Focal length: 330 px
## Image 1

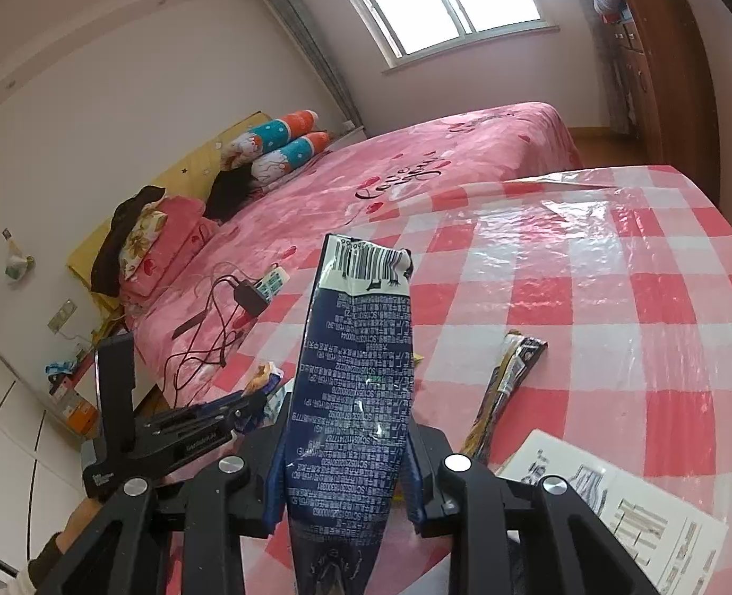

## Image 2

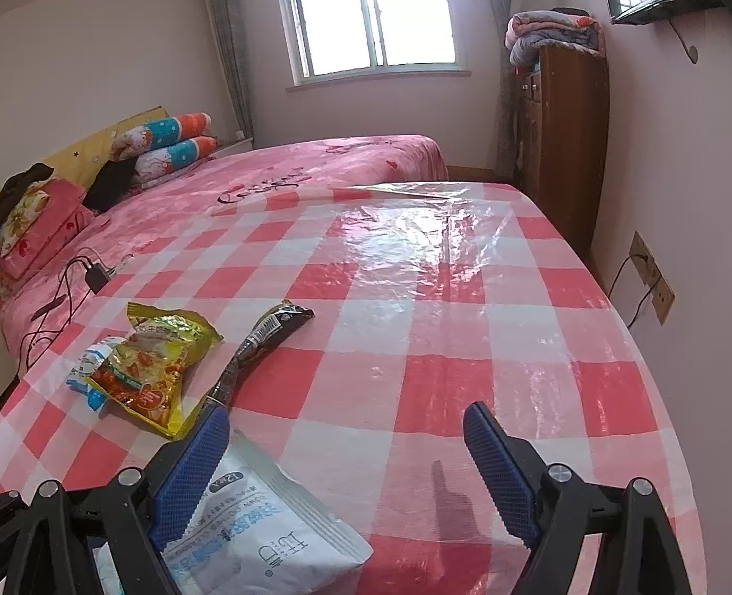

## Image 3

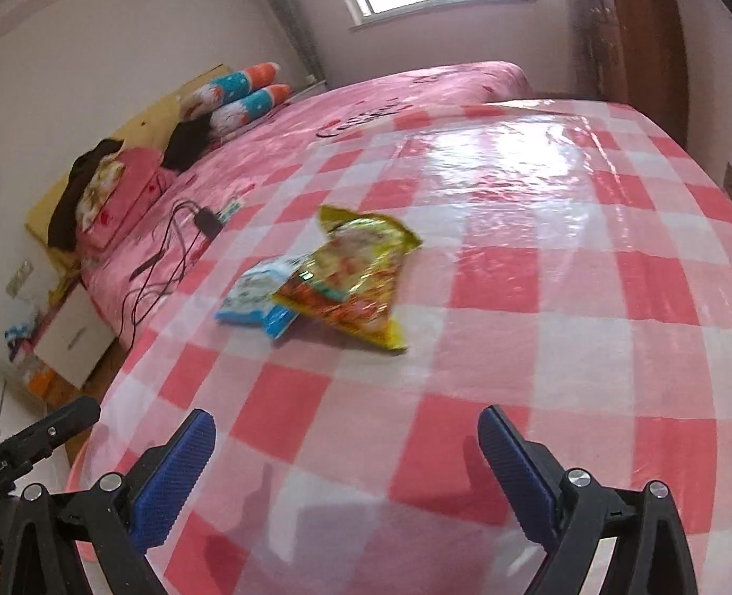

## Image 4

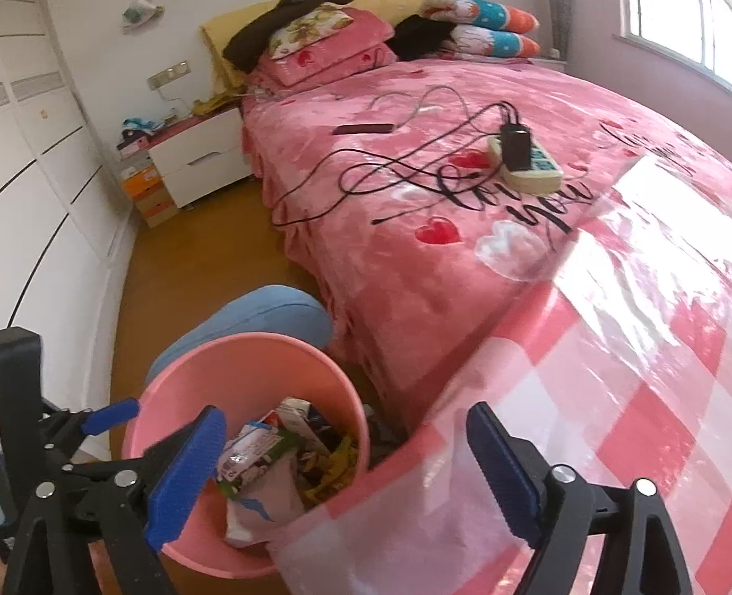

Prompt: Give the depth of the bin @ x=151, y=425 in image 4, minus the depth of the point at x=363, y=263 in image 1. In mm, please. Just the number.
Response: 128

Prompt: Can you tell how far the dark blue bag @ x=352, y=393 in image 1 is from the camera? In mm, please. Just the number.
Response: 95

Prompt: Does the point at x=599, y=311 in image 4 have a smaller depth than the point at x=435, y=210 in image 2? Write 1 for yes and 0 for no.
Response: 1

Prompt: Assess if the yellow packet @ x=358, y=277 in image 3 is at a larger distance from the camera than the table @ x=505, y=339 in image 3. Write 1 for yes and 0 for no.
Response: 1

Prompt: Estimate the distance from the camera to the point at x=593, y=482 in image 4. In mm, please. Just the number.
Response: 103

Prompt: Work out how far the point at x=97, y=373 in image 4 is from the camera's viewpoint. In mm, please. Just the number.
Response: 851

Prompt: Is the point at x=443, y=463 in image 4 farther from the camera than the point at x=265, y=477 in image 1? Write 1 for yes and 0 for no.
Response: 1

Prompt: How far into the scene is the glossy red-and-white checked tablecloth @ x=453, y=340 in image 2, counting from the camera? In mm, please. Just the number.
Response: 213

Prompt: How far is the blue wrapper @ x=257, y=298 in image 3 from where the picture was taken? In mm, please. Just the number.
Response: 225

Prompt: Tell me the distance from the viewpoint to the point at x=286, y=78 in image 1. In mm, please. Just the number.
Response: 2464

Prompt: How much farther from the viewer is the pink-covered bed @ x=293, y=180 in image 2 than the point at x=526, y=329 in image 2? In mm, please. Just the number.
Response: 739

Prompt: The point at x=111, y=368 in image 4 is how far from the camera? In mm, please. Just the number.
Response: 941

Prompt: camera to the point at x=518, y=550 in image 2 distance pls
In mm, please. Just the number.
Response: 100

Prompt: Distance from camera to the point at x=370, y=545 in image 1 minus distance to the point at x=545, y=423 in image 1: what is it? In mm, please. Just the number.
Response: -88

